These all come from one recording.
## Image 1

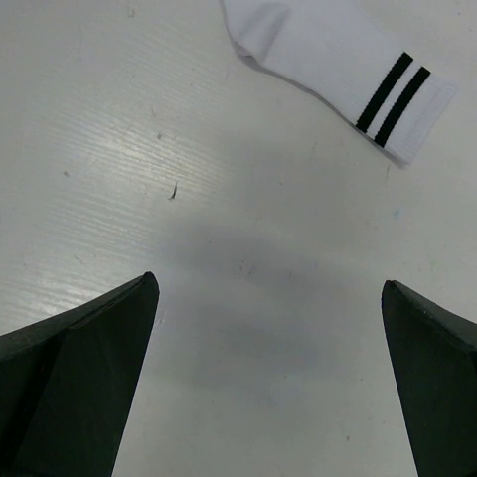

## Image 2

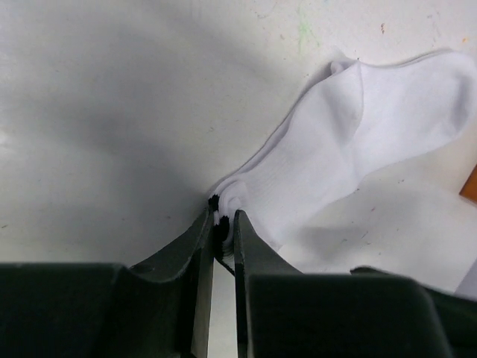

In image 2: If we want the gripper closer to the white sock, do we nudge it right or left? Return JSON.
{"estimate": "right"}
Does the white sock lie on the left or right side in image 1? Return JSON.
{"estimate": "right"}
